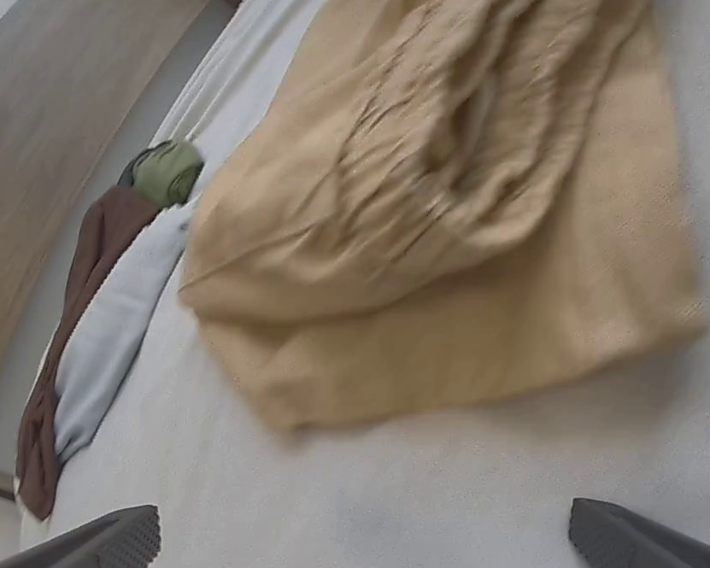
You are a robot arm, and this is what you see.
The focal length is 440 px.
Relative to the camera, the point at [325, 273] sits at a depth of 12.5 cm.
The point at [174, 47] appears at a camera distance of 100.9 cm.
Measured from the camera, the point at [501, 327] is 10.6 cm away.
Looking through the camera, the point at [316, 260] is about 12.6 cm away.
